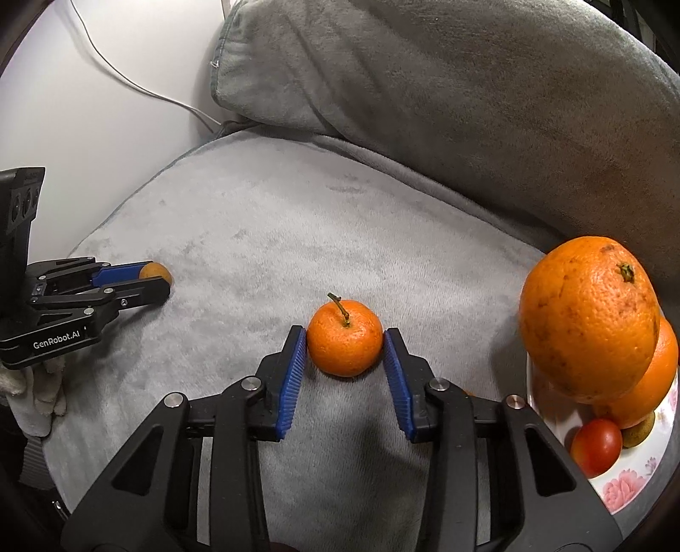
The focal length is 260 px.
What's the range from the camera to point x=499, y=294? About 14.4cm.
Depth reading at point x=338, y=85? About 19.9cm.
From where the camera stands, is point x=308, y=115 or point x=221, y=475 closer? Point x=221, y=475.
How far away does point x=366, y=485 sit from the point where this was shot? About 8.9cm.
